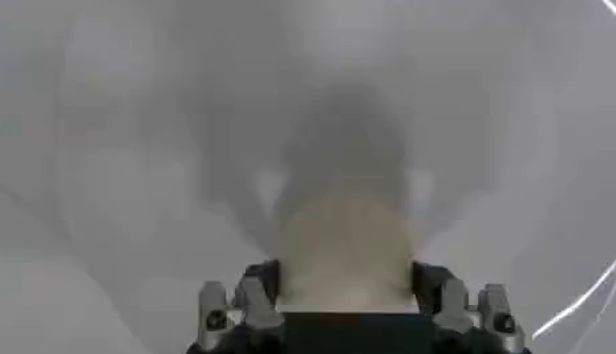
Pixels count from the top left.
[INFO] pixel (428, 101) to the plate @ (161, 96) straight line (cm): 15.0
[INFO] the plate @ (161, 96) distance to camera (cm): 24.0
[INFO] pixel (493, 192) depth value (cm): 25.8
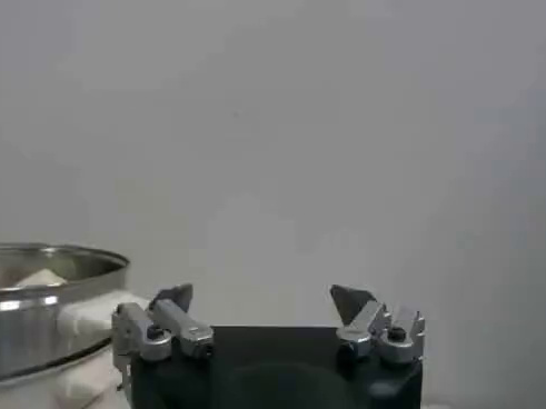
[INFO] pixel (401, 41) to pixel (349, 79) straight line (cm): 8.9
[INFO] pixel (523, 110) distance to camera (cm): 55.5
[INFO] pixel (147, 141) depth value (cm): 59.0
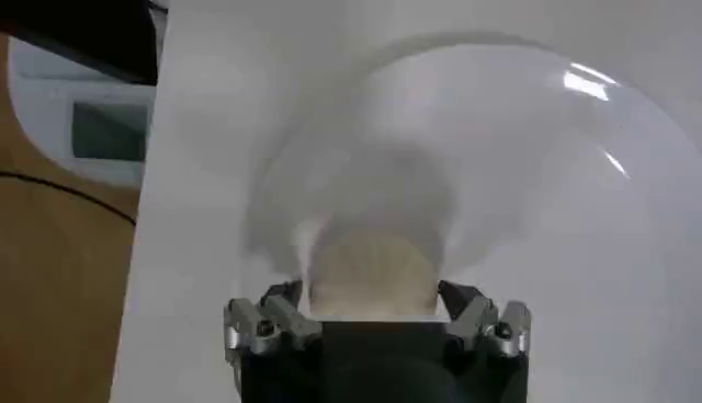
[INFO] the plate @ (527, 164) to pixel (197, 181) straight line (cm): 22.8
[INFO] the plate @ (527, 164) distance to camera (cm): 24.6
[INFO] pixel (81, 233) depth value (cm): 103.8
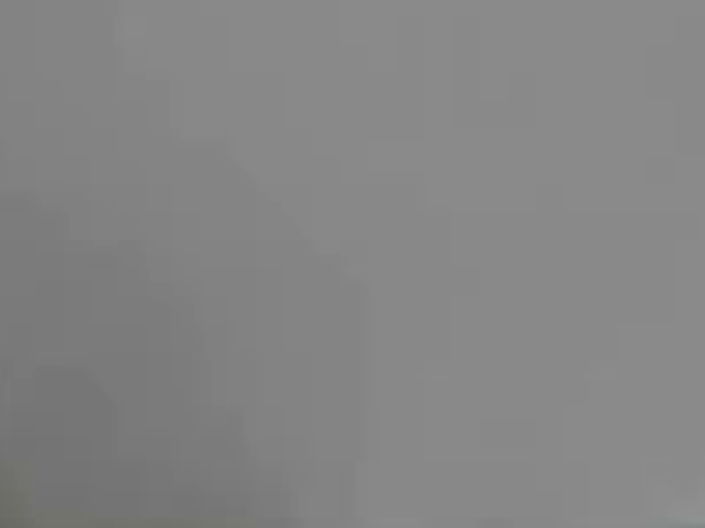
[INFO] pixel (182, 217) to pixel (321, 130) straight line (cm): 10.4
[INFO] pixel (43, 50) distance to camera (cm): 76.1
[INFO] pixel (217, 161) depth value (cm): 73.8
